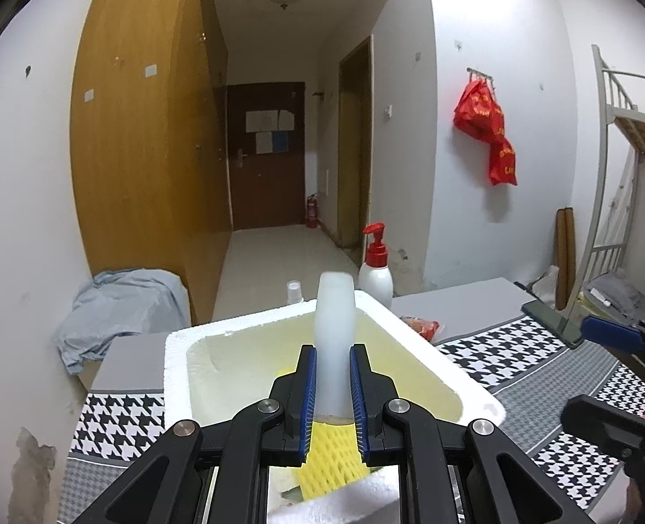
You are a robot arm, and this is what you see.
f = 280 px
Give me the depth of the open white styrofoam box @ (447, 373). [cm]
15.0 centimeters

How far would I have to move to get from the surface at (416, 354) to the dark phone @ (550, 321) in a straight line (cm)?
47.6 centimeters

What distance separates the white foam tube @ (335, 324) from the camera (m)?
0.128 meters

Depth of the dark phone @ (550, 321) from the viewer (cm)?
41.4 centimeters

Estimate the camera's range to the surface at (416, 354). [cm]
17.0 centimeters

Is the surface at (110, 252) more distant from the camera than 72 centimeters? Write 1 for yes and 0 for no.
1

